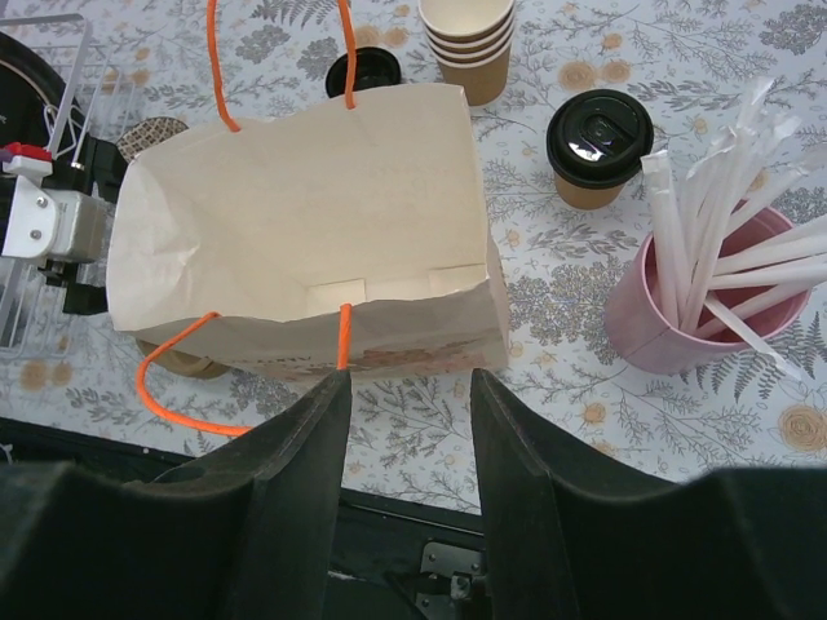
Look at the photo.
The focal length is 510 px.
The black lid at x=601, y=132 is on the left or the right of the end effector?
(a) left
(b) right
(b) right
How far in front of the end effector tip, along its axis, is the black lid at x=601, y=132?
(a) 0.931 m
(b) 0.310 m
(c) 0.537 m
(b) 0.310 m
